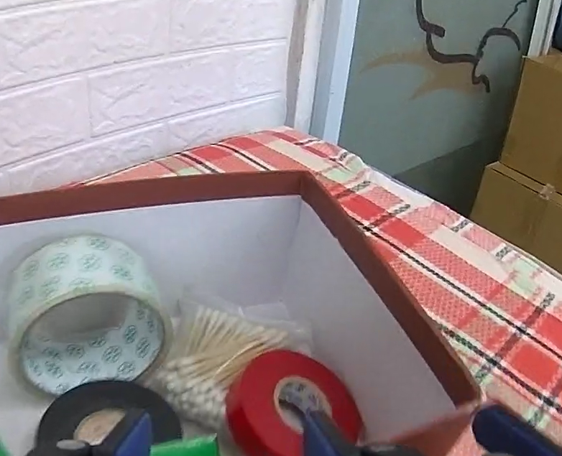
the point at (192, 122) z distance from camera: 61.5 cm
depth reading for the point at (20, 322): 23.2 cm
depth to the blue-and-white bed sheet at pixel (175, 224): no blue-and-white bed sheet in view
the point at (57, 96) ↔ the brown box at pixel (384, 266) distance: 36.6 cm
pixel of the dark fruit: no dark fruit visible
